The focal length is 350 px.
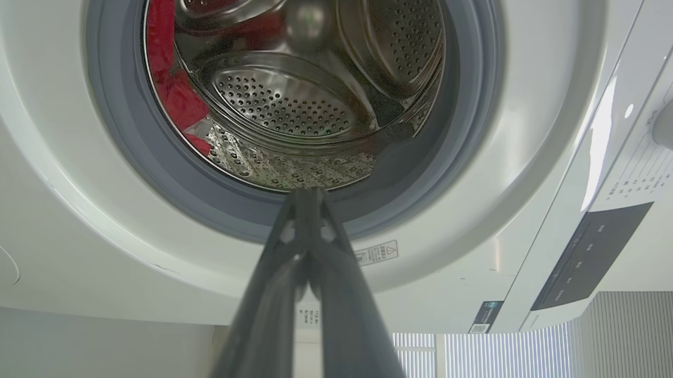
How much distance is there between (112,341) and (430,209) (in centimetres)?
83.7

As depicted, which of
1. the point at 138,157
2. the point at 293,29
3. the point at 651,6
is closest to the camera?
the point at 651,6

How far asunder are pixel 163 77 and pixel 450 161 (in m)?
0.411

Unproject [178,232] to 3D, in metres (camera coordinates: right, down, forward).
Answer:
(-0.179, 0.049, 0.384)

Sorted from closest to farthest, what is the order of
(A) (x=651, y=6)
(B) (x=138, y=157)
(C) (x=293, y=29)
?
(A) (x=651, y=6) < (B) (x=138, y=157) < (C) (x=293, y=29)

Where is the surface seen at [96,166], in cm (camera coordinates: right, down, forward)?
(-24.4, -2.2, 33.4)

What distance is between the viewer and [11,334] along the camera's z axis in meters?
0.526

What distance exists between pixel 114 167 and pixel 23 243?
0.161 m

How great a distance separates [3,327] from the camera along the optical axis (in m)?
0.511

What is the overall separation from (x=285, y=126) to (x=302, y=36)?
0.193m

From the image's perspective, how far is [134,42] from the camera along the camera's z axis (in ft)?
1.039

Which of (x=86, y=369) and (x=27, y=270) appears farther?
(x=86, y=369)

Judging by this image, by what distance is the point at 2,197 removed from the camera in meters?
0.330

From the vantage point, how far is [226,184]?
411 millimetres

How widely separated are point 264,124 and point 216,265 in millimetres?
398

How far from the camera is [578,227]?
0.362 m

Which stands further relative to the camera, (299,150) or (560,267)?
(299,150)

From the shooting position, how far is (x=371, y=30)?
59.6 cm

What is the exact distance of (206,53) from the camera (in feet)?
2.118

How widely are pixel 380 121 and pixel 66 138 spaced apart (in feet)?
1.774

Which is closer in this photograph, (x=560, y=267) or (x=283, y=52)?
(x=560, y=267)

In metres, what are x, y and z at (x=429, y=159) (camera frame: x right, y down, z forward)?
(0.087, -0.028, 0.336)

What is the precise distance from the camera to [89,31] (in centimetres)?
26.0
